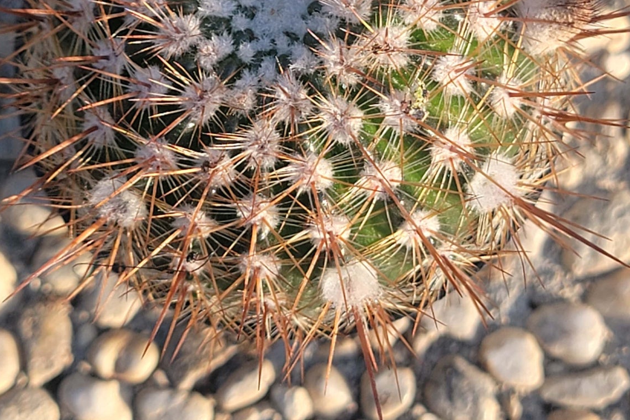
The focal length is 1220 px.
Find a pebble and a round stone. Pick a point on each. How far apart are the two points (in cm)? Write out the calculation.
Pebble: pixel (587, 388), depth ≈ 23.3 cm
Round stone: pixel (569, 331), depth ≈ 23.4 cm
Offset across the image ≈ 1.1 cm
Depth offset = 23.4 − 23.3 = 0.1 cm
Total distance = √(offset across the image² + depth offset²) = √(1.1² + 0.1²) = 1.1 cm
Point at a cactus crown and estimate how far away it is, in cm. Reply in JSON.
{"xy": [298, 46], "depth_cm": 17.3}
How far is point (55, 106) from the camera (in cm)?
19.1
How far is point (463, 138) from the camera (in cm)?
17.7
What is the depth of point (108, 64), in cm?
17.9
